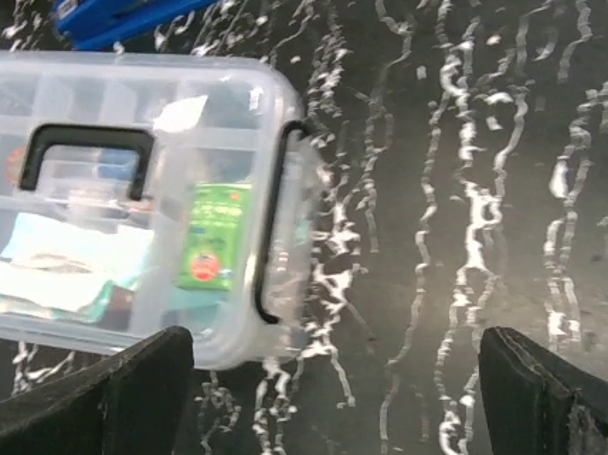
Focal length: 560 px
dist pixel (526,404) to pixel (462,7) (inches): 15.5
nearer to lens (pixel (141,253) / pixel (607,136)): pixel (141,253)
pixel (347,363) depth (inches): 15.3
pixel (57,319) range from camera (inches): 12.7
